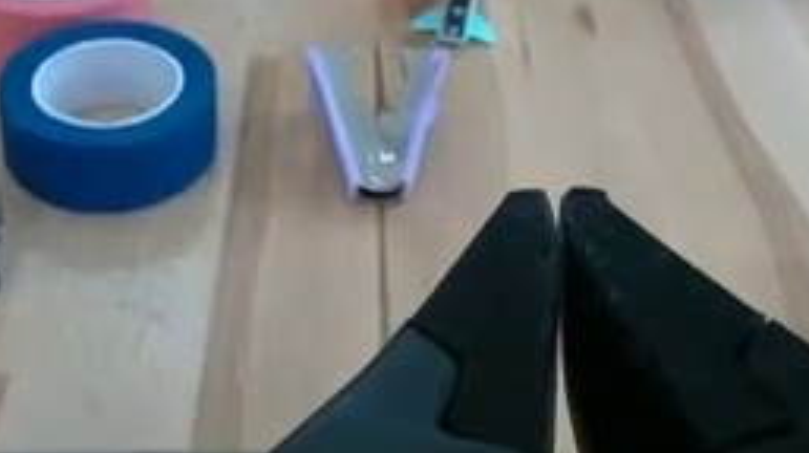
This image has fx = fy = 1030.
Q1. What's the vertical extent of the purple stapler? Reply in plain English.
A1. Its top is 2.2 centimeters up.

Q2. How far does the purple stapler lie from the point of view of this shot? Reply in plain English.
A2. Somewhere near 30.8 centimeters.

